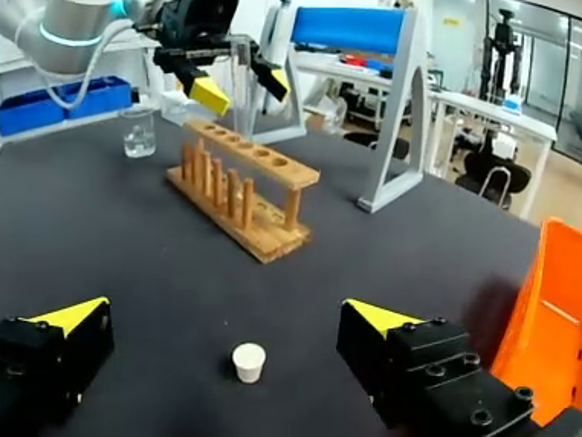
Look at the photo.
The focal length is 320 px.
Prompt: Please compare the stopper near (251, 362) and the surface at (226, 263) and say which is nearer to the camera.
Response: The stopper near (251, 362).

Prompt: What's the z-distance of the surface at (274, 71) from the camera?
Response: 0.353 m.

Prompt: Looking at this photo, what's the depth of the surface at (100, 278)?
Response: 0.274 m.

